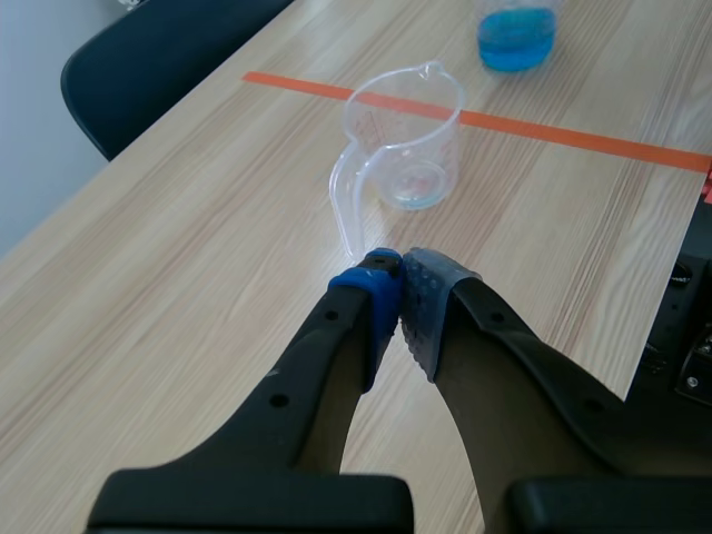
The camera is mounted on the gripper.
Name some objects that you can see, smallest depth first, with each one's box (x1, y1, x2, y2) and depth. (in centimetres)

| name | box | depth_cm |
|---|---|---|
| clear plastic measuring cup | [329, 62, 465, 260] | 38.0 |
| orange tape strip | [243, 71, 712, 172] | 38.5 |
| beaker with blue liquid | [475, 0, 562, 72] | 43.2 |
| black chair | [61, 0, 293, 160] | 60.9 |

